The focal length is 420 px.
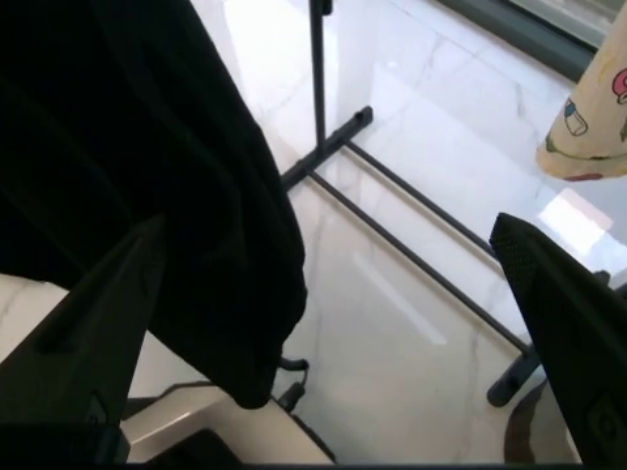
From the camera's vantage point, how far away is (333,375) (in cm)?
94.3

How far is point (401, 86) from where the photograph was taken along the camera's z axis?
4.230 feet

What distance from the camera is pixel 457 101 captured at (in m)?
1.256

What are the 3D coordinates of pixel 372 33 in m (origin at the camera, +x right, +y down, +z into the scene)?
(0.194, -0.664, 1.394)

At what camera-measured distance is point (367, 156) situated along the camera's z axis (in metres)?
1.163

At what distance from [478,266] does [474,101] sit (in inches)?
20.57

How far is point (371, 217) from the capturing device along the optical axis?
43.61 inches

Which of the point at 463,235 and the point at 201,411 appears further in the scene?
the point at 463,235

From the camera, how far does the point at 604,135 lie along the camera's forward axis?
433 mm

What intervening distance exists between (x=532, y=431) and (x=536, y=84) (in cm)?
99.1

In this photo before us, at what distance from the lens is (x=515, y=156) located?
1165mm

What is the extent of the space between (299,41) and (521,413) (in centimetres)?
122.0

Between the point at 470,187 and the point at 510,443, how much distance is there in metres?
0.611

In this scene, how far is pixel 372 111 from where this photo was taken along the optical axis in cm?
121.5

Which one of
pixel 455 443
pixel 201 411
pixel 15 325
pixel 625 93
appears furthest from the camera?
pixel 15 325

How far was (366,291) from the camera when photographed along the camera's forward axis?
3.351 feet

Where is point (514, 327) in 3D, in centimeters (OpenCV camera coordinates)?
(45.0, 20.7, 96.5)

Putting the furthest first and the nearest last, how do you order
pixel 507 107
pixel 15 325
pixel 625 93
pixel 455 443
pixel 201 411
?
pixel 507 107, pixel 15 325, pixel 455 443, pixel 201 411, pixel 625 93

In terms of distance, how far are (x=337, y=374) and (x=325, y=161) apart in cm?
57.2

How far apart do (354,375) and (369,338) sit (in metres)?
0.088

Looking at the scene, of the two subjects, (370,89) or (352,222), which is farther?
(370,89)

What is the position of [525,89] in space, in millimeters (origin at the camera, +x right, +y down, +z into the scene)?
(623, -429, 1261)
